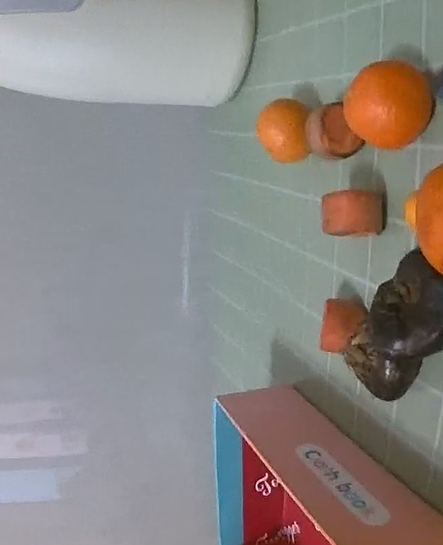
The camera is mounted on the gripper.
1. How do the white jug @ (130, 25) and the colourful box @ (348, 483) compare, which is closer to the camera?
colourful box
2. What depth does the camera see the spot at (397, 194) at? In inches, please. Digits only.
9.0
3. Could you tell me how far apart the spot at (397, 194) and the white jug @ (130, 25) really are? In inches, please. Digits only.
9.3
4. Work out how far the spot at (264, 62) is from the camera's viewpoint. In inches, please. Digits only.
14.1
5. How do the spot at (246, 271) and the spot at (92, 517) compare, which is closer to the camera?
spot at (246, 271)
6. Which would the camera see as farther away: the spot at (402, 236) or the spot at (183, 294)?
spot at (183, 294)
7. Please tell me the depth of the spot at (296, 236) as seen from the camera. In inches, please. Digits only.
13.1
